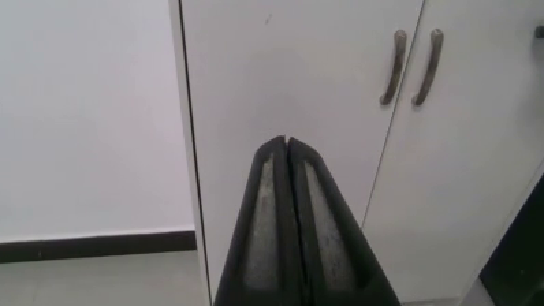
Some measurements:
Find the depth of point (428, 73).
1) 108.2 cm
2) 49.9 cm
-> 2) 49.9 cm
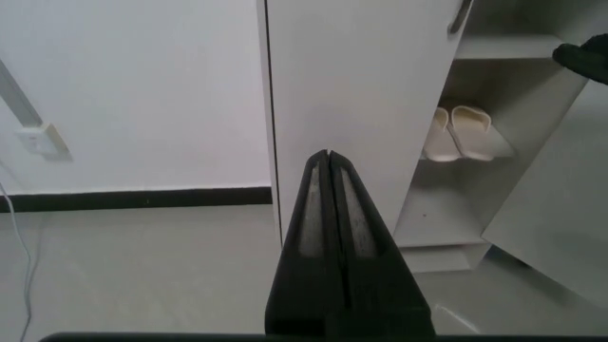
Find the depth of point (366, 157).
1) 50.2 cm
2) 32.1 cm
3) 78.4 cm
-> 1) 50.2 cm
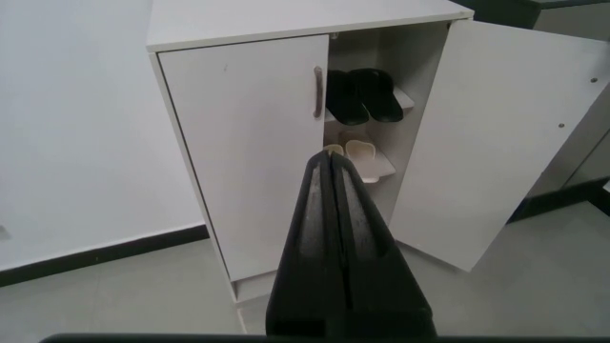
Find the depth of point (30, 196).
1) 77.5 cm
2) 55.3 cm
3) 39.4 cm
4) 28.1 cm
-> 1) 77.5 cm
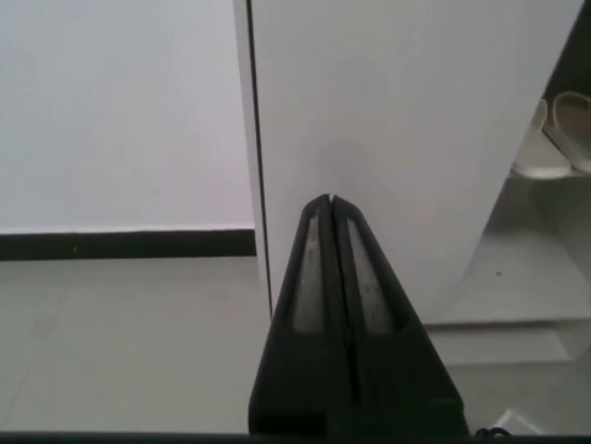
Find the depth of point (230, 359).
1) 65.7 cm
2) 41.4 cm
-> 1) 65.7 cm
